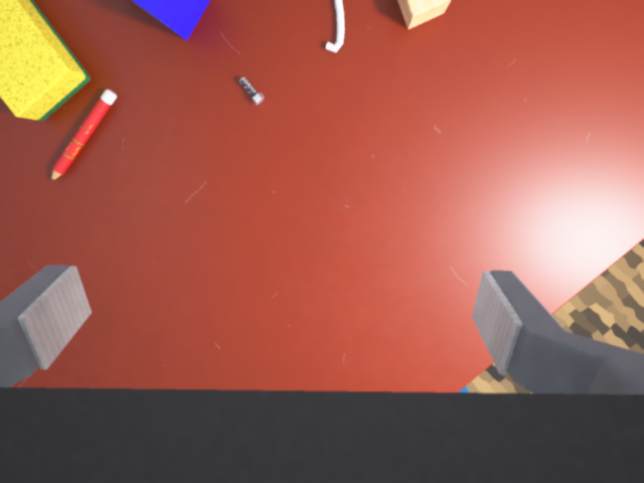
<question>Is the point at column 169, row 96 more distant from the camera than 70 cm? Reply YES or NO.</question>
<answer>NO</answer>
<question>What distance is there between the bolt at column 252, row 92 and the point at column 169, row 96?</question>
<answer>7.7 cm</answer>
<question>Let me know the depth of the pen at column 84, row 133.</question>
<answer>36.0 cm</answer>
<question>Is distance camera to the sponge at column 34, row 62 smaller than 21 cm? Reply YES or NO.</question>
<answer>NO</answer>
<question>Taking 20 cm as the threshold, is the bolt at column 252, row 92 beyond it from the camera? Reply YES or NO.</question>
<answer>YES</answer>
